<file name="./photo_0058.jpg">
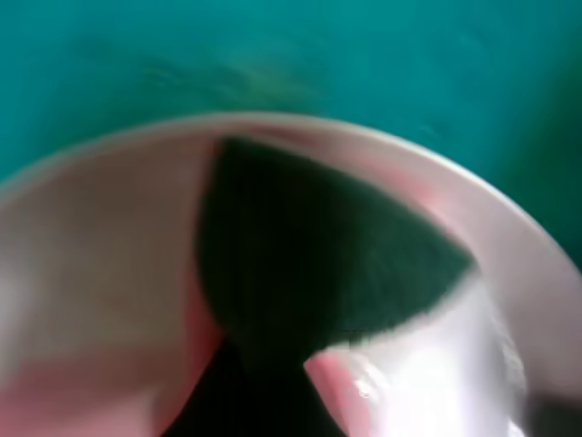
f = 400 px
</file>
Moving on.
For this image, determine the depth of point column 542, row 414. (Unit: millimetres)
116 mm.
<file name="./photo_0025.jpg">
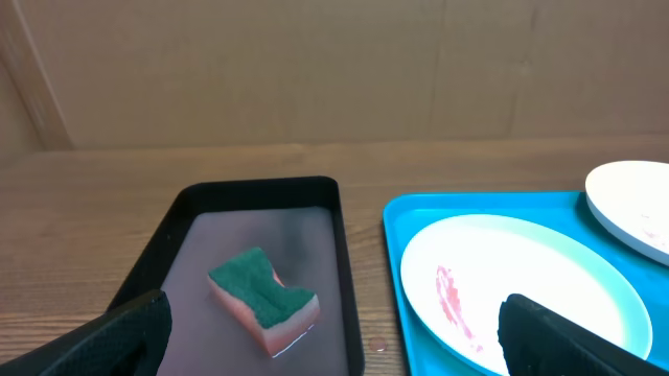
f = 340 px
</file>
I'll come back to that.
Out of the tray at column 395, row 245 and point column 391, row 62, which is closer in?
The tray at column 395, row 245.
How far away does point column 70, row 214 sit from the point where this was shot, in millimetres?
438 mm.
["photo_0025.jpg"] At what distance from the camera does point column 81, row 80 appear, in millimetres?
567 mm.
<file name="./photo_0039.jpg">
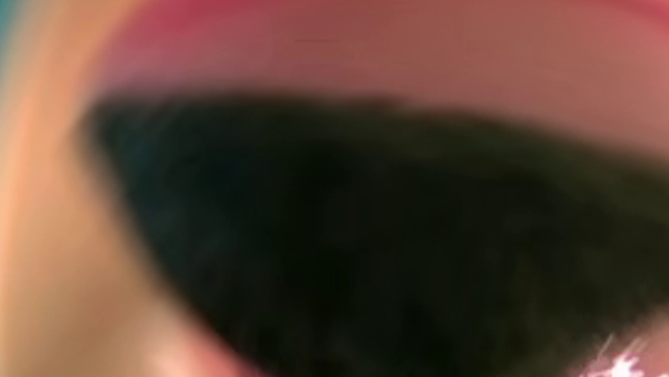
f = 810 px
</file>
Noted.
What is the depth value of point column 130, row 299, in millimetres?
100 mm.
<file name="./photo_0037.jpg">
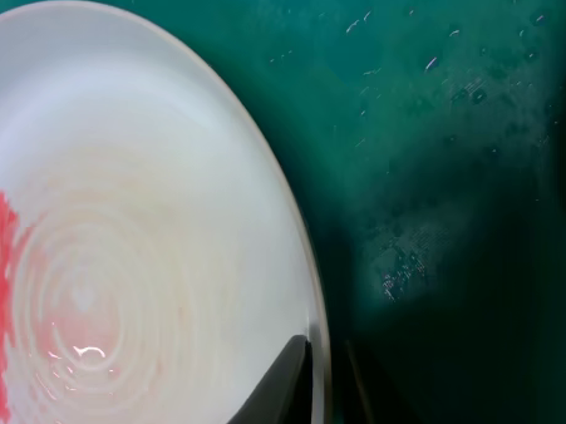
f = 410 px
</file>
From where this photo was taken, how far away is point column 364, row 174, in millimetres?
99 mm.
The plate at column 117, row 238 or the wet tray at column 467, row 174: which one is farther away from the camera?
The plate.
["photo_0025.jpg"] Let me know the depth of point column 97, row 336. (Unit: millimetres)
67 mm.
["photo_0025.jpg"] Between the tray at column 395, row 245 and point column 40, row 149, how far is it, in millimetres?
683 mm.
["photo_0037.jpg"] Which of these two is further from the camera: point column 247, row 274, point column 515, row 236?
Point column 247, row 274.
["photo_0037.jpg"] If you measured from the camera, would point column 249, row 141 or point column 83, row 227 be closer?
Point column 249, row 141.
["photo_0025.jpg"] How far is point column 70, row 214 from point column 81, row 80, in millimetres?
265 mm.
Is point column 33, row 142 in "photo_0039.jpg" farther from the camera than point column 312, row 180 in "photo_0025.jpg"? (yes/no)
No.
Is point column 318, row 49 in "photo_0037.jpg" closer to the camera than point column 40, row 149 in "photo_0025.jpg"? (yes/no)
Yes.
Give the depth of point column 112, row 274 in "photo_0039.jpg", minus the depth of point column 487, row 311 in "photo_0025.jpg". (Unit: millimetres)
-184 mm.
